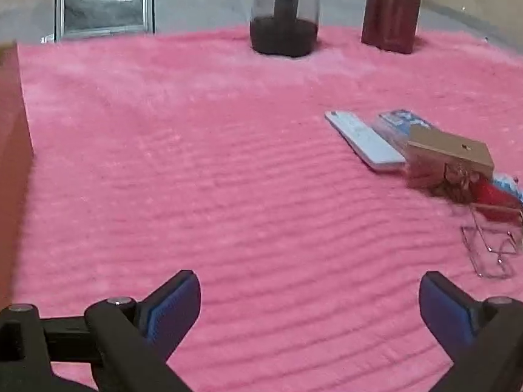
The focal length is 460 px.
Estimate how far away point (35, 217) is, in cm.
34.2
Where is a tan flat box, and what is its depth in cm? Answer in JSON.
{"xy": [451, 150], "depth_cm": 42.6}
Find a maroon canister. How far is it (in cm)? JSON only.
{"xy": [393, 7], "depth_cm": 86.1}
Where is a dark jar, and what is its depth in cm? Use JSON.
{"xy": [284, 12], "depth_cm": 77.5}
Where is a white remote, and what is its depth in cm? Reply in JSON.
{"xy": [363, 141], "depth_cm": 49.2}
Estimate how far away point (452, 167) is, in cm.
42.4
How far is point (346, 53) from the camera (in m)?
0.831
